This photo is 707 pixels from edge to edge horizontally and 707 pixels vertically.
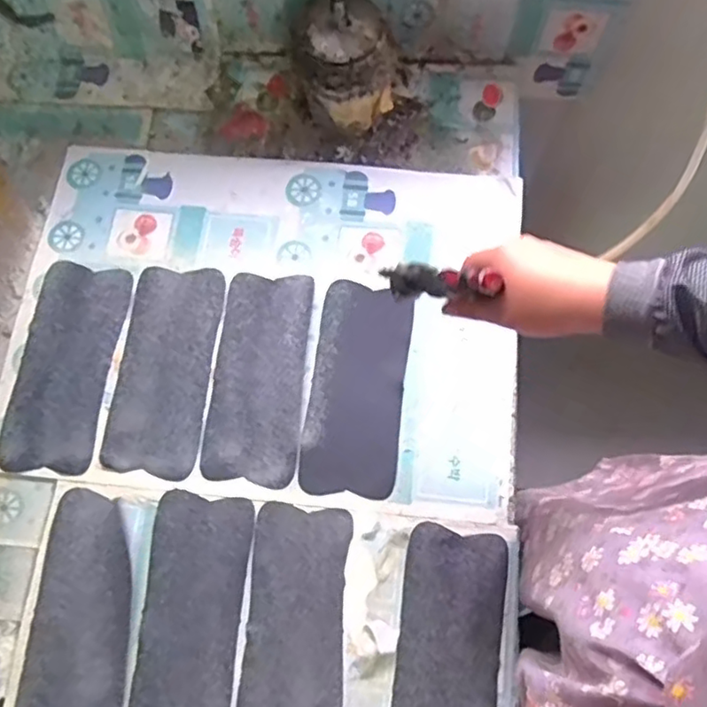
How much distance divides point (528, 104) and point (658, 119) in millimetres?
165

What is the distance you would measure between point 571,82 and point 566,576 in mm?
603

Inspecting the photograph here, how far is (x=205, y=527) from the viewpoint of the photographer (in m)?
0.609

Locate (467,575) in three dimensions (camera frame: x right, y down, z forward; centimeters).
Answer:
(11.1, 21.6, 59.6)

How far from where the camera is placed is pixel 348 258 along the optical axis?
69.5 centimetres

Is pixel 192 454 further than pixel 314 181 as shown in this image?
No

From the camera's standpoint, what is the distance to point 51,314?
66.9 cm

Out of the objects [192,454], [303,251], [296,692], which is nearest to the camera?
[296,692]

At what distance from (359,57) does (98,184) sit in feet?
1.059

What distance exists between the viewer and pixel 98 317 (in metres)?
0.670

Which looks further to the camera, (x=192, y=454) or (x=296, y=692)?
(x=192, y=454)

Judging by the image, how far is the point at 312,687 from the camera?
1.857 feet

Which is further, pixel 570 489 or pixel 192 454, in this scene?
pixel 570 489

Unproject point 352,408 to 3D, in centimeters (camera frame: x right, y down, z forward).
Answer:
(-0.1, 5.8, 64.2)

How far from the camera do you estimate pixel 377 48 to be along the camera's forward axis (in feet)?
2.094

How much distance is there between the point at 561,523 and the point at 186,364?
39.7cm

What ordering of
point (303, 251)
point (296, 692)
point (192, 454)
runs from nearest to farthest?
point (296, 692), point (192, 454), point (303, 251)

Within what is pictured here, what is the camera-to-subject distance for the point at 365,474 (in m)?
0.626

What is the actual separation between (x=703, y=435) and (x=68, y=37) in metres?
1.105

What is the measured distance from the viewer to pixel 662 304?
39.7 cm

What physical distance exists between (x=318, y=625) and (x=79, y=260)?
0.461 meters

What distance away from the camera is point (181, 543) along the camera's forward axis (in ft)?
1.981

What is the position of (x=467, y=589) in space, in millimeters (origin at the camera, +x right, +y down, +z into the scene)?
(110, 229, 594)
